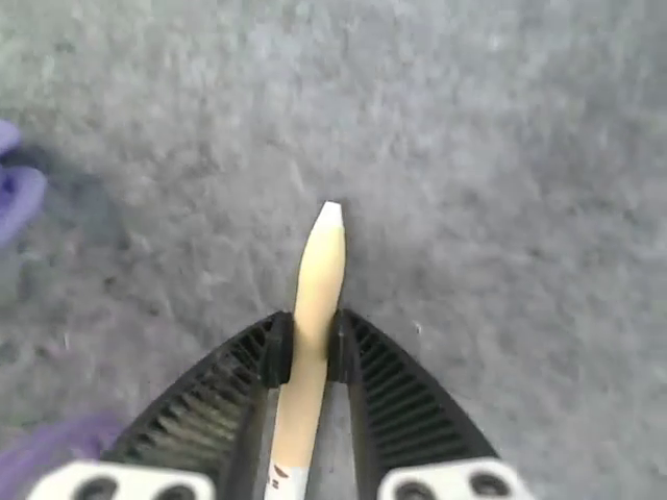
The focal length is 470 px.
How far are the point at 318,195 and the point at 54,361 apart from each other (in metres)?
0.089

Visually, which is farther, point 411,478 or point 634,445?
point 634,445

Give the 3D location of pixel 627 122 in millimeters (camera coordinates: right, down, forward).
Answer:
(72, -33, 120)

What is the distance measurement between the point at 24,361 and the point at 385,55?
0.132m

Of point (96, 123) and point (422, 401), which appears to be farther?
point (96, 123)

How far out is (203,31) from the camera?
128mm

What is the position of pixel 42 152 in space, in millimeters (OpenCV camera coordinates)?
(-85, -28, 133)

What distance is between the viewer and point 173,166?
130mm

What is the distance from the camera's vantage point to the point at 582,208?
0.122 metres

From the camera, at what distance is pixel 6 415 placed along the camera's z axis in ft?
0.444

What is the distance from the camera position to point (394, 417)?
9.1cm

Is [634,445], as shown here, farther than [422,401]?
Yes

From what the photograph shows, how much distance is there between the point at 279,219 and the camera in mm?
128

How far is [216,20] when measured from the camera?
128 millimetres

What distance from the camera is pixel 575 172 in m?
0.122

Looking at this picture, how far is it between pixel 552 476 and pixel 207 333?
10.1cm

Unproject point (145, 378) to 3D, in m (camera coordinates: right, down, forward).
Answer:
(-0.056, 0.036, 0.133)

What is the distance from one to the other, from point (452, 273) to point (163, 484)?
0.083 metres

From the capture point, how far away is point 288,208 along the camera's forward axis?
12.8cm

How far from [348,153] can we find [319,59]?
0.086 feet

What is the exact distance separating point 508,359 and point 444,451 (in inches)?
1.99
